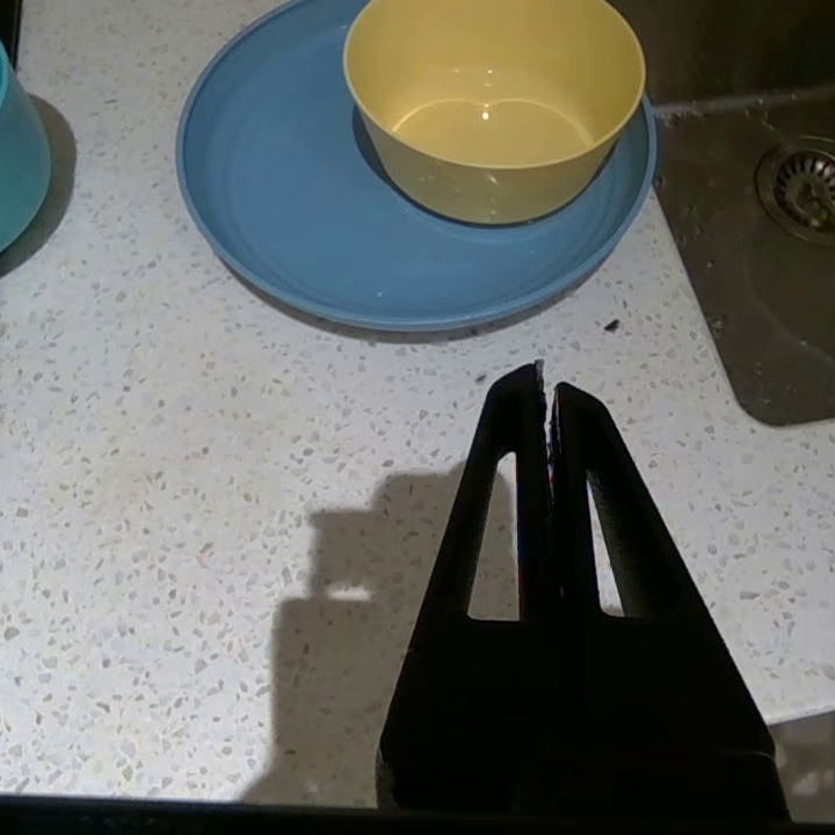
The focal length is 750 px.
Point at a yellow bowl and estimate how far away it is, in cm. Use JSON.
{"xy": [498, 82], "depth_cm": 34.8}
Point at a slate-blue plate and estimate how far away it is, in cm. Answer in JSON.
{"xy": [385, 268], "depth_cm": 30.9}
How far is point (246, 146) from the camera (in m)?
0.327
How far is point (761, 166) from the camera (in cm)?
63.5
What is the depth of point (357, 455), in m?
0.280
